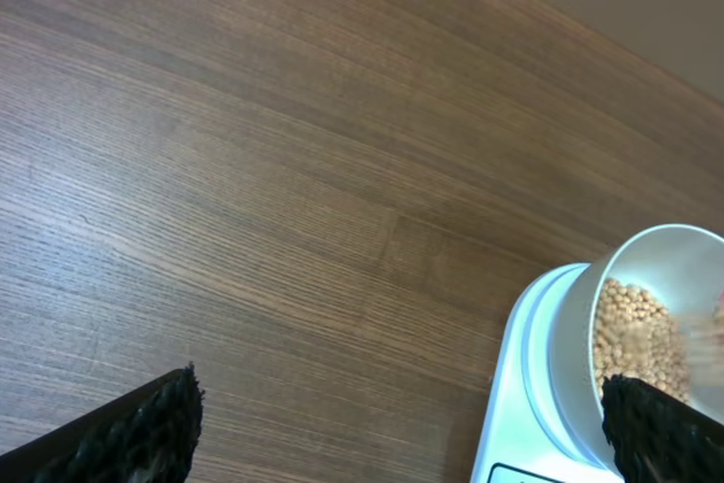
**Question:** From the wrist cam's point of view, where is the scale seen at (528, 450) relative to the gripper's aim, horizontally and vertically? Report lengths in m.
**Answer:** right by 0.077 m, down by 0.175 m

**Question:** whats the distance gripper tips -> the bowl seen at (677, 260)
Report lengths in m.
**Answer:** 0.272 m

**Question:** How far past the fingertips, in the pointing direction, is the scale seen at (528, 450)? Report lengths in m.
**Answer:** 0.125 m

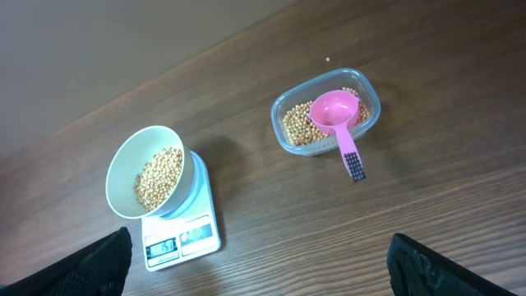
**Question:** whats the distance gripper tips -> the scale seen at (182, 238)
Report lengths in m.
**Answer:** 0.424 m

**Question:** How far past the fingertips, in the pointing direction, is the container seen at (343, 77)? Report lengths in m.
**Answer:** 0.371 m

